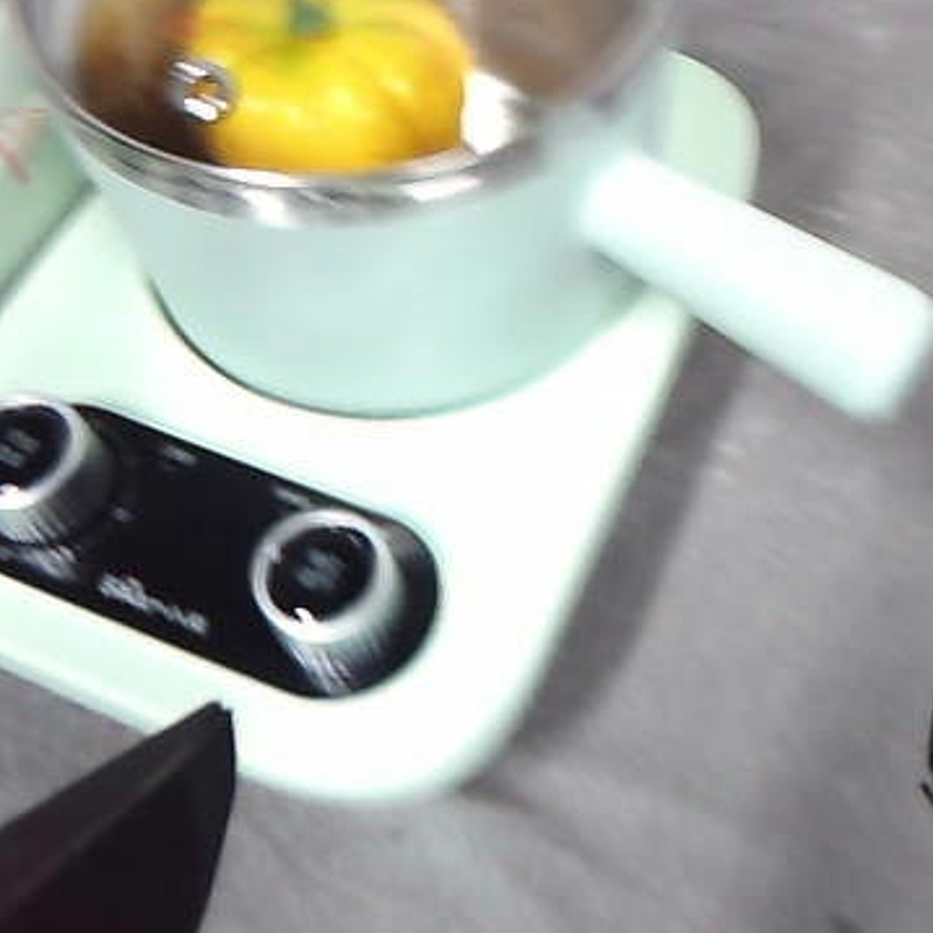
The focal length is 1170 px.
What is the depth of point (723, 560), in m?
0.357
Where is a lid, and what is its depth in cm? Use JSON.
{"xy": [255, 11], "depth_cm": 32.3}
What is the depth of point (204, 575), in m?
0.293
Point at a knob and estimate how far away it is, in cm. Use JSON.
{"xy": [35, 471], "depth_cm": 28.7}
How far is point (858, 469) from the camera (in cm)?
37.1
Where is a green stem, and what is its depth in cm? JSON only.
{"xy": [307, 19], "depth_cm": 31.9}
